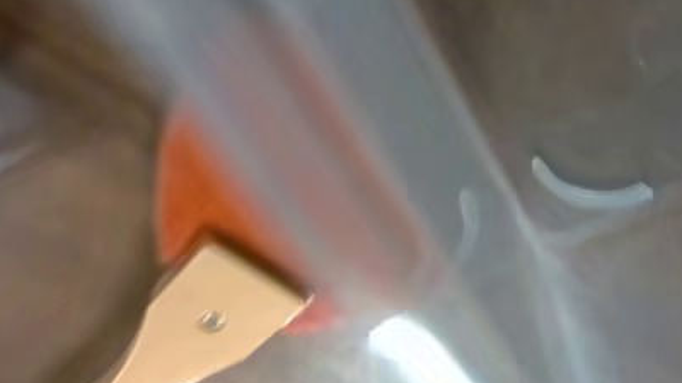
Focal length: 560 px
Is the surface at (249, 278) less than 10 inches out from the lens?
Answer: Yep.
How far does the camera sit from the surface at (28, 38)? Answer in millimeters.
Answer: Maybe 145 millimeters.
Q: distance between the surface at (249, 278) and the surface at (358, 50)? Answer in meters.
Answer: Close to 0.072 meters.
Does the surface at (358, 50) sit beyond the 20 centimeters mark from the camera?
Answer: Nope.
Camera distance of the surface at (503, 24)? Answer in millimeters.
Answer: Approximately 137 millimeters.
